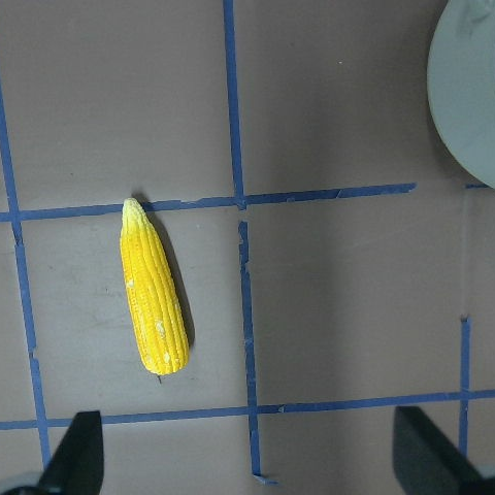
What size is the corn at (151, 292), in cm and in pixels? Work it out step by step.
Real size ~ 19.0 cm
Edge pixels: (130, 198), (169, 372)
Size in pixels = sqrt((169 - 130)**2 + (372 - 198)**2) = 178 px
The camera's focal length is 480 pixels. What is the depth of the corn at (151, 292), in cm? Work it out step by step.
Distance from the camera = focal length * real size / size in pixels = 480 * 19.0 / 178 = 51.2 cm
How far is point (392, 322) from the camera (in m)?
0.53
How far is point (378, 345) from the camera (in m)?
0.53
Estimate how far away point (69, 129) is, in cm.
49.0
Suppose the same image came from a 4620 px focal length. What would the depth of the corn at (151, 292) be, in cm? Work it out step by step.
Distance from the camera = focal length * real size / size in pixels = 4620 * 19.0 / 178 = 493.1 cm
